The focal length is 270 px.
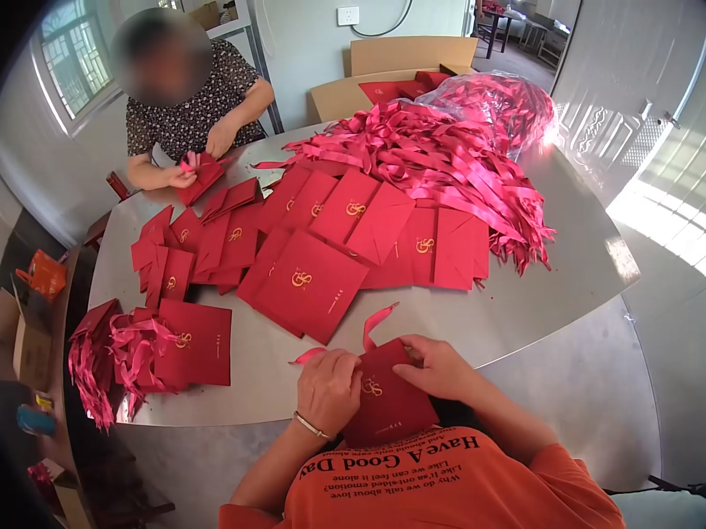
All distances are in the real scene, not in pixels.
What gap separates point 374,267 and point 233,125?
58.4 cm

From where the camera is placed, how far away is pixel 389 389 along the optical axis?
355 millimetres

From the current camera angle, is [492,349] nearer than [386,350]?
No

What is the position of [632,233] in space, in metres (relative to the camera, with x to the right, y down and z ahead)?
(1.579, -0.191, 0.908)

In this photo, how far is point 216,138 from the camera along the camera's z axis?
61.2 centimetres

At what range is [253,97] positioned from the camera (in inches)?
27.81

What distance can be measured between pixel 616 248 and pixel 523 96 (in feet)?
1.53

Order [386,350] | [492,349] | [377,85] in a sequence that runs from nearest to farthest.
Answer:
[386,350] < [492,349] < [377,85]

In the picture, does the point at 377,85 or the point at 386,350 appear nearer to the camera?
the point at 386,350

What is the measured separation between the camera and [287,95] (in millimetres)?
1098

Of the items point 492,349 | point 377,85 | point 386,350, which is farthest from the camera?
point 377,85

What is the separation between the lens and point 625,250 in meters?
0.42

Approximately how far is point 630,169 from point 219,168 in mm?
1825

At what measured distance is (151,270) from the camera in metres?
0.48

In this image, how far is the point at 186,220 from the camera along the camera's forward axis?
55.0 centimetres

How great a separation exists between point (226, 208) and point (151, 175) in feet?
1.33

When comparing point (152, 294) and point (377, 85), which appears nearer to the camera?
point (152, 294)

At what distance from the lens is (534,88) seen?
0.52m

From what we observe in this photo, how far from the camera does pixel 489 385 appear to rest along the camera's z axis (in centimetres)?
27.6

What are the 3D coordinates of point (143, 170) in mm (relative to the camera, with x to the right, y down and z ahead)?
(-696, -302, 650)

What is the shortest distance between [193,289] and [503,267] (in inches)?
23.77

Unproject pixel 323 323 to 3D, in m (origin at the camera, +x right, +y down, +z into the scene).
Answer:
(-0.048, 0.092, 0.419)

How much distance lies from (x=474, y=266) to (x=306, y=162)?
1.339 feet
